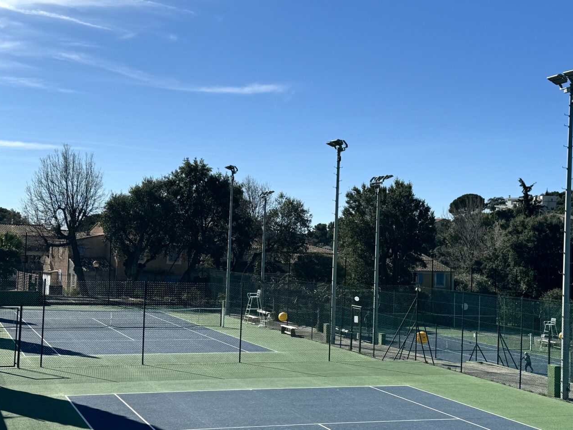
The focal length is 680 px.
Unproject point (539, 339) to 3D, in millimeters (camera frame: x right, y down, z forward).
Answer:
(12749, 6284, 33938)

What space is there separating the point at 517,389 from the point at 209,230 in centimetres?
3780

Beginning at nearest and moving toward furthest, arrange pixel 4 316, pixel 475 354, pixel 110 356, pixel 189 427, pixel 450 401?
pixel 189 427 < pixel 450 401 < pixel 110 356 < pixel 475 354 < pixel 4 316

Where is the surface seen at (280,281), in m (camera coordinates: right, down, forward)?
(-0.41, 4.34, 44.32)

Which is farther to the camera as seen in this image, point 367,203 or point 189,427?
point 367,203

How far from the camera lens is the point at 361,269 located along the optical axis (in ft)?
176

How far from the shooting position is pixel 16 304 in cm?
4303

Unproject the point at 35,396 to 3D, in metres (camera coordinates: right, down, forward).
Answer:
(-6.43, 4.63, 17.38)

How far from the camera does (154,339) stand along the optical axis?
1199 inches

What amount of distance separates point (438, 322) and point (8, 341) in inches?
986

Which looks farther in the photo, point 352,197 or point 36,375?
point 352,197

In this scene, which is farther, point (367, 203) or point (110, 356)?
point (367, 203)

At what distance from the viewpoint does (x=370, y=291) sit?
129ft

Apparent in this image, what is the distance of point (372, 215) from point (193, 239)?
14708 mm

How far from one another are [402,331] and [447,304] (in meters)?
7.18

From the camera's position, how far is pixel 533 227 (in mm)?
47008

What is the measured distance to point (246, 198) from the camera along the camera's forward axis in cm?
6924

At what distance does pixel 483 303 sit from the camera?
4092 cm

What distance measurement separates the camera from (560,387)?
1985 centimetres

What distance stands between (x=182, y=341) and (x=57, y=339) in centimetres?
530

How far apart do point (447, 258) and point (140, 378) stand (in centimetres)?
5894

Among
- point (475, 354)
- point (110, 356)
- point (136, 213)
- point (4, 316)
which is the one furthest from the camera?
point (136, 213)

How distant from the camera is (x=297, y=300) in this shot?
125 ft
